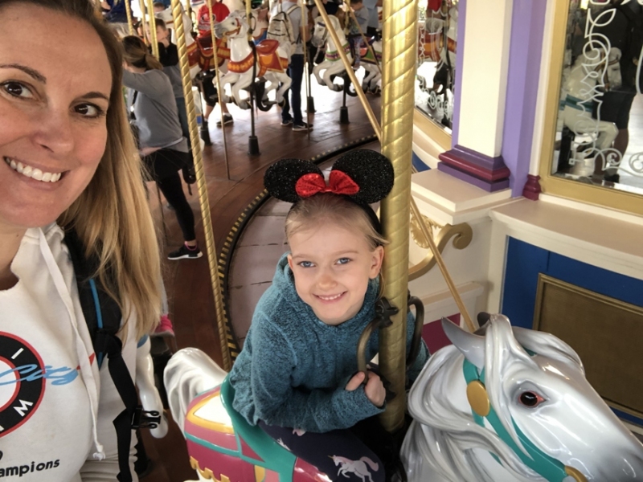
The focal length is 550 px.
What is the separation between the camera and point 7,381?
933mm

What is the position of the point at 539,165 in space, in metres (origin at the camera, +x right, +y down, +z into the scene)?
(0.86, -0.30, 2.16)

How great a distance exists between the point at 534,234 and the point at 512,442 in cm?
137

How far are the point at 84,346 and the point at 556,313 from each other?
1719 mm

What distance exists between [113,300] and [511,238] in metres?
1.58

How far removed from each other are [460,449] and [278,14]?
5.92m

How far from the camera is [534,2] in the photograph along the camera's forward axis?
6.34 feet

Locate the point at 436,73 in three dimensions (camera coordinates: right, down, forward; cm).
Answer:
(60, -89, 288)

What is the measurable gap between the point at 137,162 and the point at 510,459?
91 cm

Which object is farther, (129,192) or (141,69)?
(141,69)

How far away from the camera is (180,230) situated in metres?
4.21

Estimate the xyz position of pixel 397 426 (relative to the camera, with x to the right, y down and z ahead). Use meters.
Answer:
(0.14, 0.35, 1.02)

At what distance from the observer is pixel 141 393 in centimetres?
134

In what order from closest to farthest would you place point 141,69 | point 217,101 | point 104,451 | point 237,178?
1. point 104,451
2. point 141,69
3. point 237,178
4. point 217,101

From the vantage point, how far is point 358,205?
894 millimetres

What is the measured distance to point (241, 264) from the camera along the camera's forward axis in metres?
3.63

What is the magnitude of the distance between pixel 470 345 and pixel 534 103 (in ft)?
5.13

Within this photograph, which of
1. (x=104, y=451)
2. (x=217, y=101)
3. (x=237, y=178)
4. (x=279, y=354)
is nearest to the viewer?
(x=279, y=354)

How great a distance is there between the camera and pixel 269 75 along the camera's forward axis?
235 inches

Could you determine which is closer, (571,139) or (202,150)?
(571,139)

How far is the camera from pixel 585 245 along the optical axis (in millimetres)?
1855

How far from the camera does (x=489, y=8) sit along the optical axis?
6.66 feet

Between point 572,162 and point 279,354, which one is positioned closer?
point 279,354
